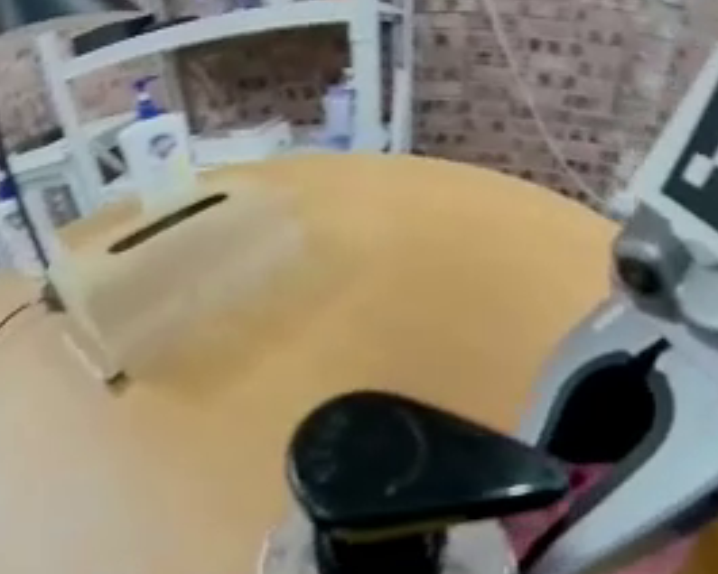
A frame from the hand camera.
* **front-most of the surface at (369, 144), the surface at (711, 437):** surface at (711, 437)
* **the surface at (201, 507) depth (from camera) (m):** 0.2
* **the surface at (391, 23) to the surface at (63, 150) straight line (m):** 1.2
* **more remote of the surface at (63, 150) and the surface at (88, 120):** surface at (88, 120)
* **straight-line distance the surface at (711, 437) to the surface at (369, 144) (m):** 1.1
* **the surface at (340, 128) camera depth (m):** 1.2
